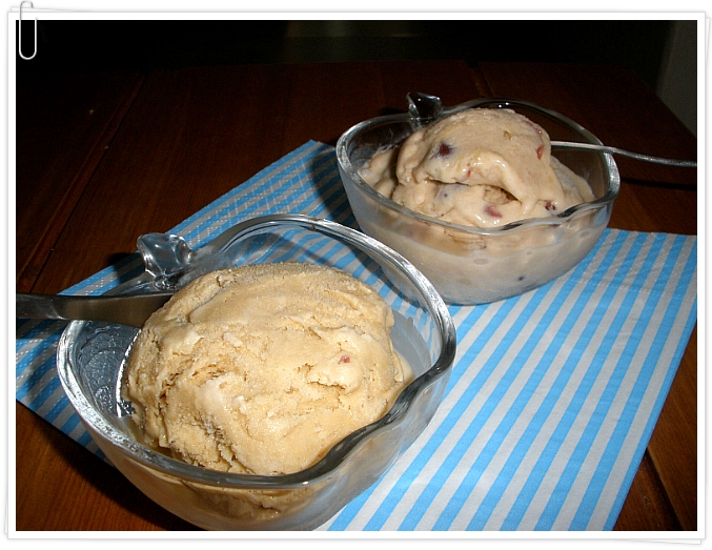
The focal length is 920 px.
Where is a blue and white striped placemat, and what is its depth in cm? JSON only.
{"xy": [505, 384], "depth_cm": 32.4}
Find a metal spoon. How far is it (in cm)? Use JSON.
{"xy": [90, 307], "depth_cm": 29.3}
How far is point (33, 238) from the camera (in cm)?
37.6
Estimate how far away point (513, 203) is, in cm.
33.8
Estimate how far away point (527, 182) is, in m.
0.34
